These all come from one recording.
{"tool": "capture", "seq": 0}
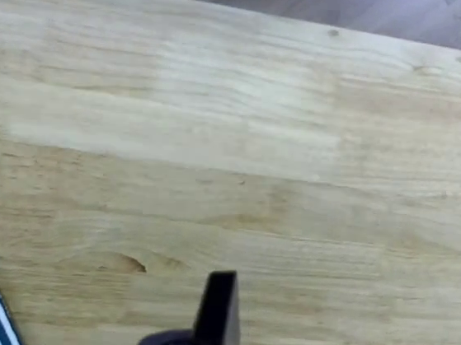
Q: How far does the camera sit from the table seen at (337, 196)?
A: 55.2 cm
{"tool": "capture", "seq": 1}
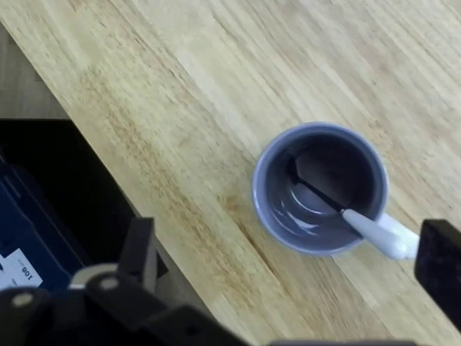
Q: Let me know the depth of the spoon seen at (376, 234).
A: 28.7 cm
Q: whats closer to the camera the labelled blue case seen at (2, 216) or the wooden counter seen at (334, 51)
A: The wooden counter
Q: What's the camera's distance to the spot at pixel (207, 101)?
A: 45.7 cm
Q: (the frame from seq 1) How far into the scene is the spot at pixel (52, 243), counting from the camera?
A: 74.6 cm
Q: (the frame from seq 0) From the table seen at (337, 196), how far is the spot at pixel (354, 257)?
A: 6.2 cm
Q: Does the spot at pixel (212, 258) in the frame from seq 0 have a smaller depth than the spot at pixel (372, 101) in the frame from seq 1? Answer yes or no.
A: No
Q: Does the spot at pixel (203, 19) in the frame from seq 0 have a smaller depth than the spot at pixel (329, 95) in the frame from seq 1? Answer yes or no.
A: No
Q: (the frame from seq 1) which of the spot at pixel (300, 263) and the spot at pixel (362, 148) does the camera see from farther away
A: The spot at pixel (300, 263)
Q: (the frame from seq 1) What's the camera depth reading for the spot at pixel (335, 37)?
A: 43.3 cm
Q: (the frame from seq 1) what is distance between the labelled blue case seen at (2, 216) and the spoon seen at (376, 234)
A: 63.5 cm
